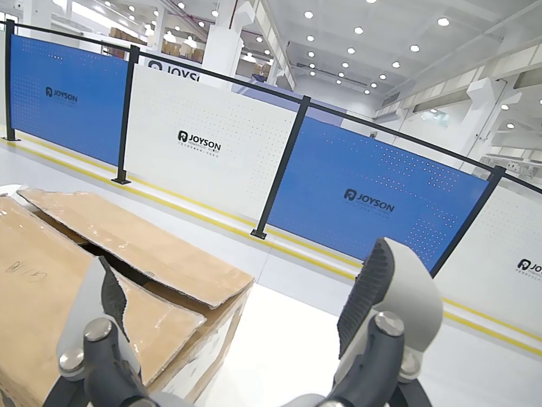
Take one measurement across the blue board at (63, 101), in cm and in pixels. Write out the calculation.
Real size ~ 88.8 cm
Edge pixels: (55, 142), (75, 48)
Size in the image = sqrt((75 - 55)**2 + (142 - 48)**2) = 96 px
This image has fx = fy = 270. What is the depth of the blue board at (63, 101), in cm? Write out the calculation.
Distance = focal length * real size / size in the image = 270 * 88.8 / 96 = 249.8 cm
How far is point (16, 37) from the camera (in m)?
2.188
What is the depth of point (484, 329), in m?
1.992
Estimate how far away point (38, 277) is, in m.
0.244
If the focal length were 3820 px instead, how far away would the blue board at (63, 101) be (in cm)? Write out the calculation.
Distance = focal length * real size / size in the image = 3820 * 88.8 / 96 = 3533.5 cm
